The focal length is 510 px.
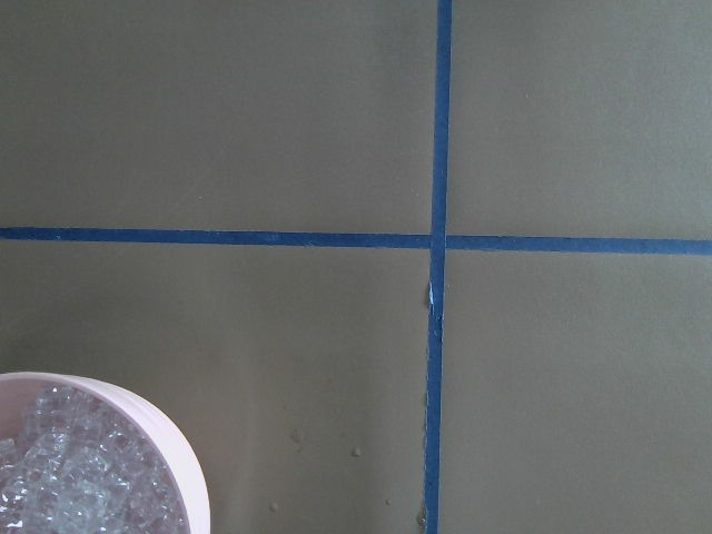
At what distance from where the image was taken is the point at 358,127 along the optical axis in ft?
1.244

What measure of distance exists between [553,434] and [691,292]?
5.30 inches

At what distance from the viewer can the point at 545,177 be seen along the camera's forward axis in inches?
14.28

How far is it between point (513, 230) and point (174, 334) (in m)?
0.259

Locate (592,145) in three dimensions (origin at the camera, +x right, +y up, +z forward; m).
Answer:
(0.165, 0.084, 0.361)

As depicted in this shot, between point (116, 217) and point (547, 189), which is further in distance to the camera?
point (116, 217)

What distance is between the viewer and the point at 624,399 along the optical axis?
0.349 metres

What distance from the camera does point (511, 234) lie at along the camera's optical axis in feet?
1.191

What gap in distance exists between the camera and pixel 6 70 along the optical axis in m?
0.413

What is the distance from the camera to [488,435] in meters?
0.356

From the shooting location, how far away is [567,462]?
35.0 cm

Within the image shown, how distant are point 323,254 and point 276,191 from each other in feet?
0.193

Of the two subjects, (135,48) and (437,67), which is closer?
(437,67)

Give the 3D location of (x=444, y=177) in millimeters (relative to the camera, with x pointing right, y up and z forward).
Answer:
(63, 63, 370)

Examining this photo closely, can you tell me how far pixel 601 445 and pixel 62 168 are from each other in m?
0.446

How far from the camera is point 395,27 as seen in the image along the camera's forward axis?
380 millimetres

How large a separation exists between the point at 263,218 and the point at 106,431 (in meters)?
0.178

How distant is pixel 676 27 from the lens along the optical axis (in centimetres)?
35.9

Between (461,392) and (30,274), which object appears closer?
(461,392)

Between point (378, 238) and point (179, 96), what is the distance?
0.622 ft

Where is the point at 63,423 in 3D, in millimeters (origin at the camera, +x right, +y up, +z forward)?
(-194, -105, 339)
